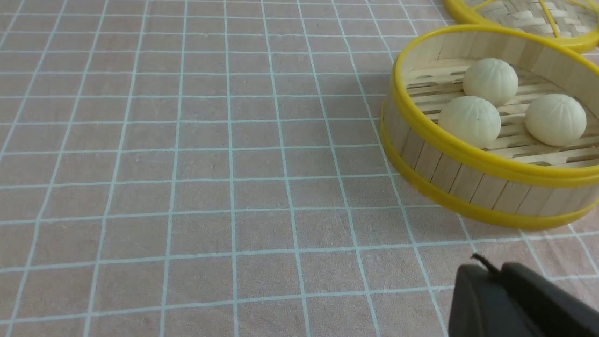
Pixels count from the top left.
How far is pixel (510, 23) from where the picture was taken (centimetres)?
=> 61.4 cm
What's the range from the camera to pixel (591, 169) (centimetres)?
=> 37.1 cm
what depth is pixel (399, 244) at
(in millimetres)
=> 384 mm
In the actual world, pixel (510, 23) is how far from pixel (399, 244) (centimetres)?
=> 38.2 cm
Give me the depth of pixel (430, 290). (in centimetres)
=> 35.6 cm
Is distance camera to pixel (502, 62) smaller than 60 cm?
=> yep
